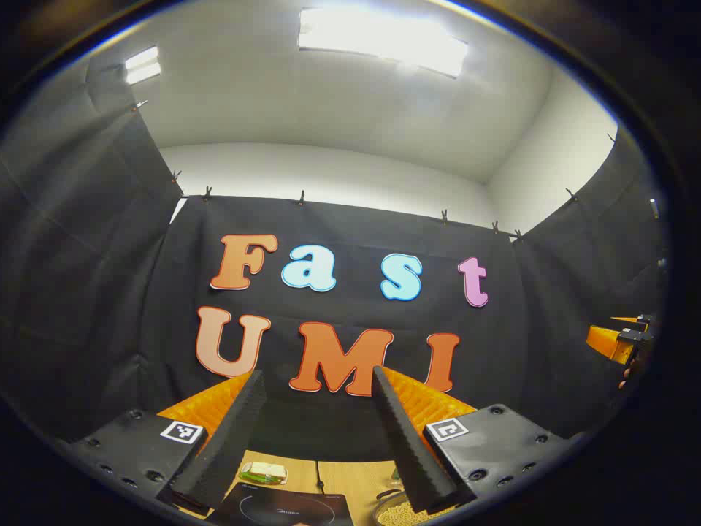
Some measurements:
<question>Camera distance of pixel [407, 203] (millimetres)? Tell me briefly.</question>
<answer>Pixel [407, 203] is at a depth of 1959 millimetres.</answer>
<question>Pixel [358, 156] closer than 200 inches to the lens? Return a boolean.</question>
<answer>true</answer>
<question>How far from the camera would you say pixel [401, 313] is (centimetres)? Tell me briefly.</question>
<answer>The estimated depth of pixel [401, 313] from the camera is 80.1 centimetres.</answer>
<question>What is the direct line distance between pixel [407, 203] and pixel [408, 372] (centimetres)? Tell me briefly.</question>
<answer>The real-world distance between pixel [407, 203] and pixel [408, 372] is approximately 163.7 centimetres.</answer>
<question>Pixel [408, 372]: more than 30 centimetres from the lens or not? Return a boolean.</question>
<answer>true</answer>
